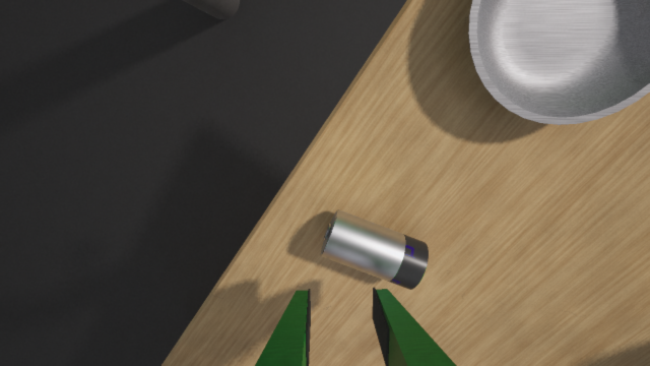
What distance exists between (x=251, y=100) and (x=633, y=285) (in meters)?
0.76

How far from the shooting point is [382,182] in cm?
15.9

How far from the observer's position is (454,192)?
157 millimetres

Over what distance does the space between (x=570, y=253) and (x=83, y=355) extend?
152.4cm

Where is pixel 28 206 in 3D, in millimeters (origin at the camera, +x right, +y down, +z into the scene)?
(-931, 75, 932)

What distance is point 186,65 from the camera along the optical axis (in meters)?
0.76

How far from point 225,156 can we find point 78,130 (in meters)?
0.43

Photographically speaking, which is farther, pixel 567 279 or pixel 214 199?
pixel 214 199

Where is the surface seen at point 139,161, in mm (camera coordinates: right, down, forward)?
(-532, -63, 851)

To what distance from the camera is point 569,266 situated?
163mm

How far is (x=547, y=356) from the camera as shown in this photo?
182 mm

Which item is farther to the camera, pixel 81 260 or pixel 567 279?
pixel 81 260

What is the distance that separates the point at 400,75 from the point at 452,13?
3.3 centimetres

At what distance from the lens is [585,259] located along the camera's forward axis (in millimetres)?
161

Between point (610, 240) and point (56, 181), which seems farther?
point (56, 181)

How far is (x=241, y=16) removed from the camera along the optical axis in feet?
2.34

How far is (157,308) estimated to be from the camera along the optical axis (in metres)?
1.00
